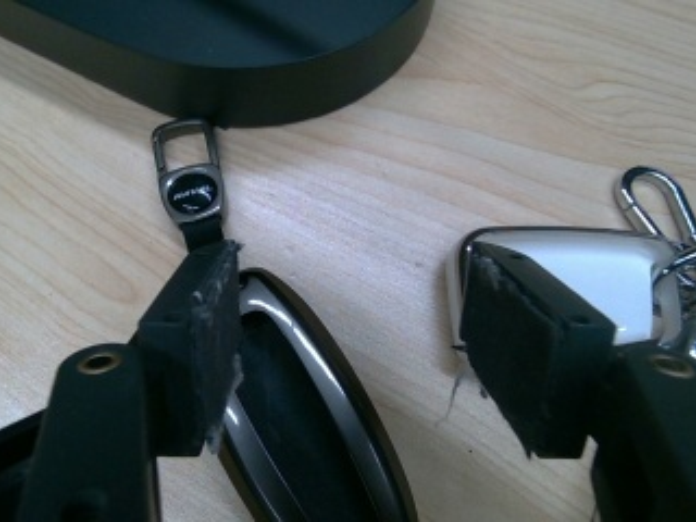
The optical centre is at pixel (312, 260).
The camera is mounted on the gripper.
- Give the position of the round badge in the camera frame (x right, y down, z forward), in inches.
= [-1.5, -0.8, 5.9]
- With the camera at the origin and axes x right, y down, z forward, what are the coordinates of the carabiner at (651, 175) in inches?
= [4.6, -1.2, 6.4]
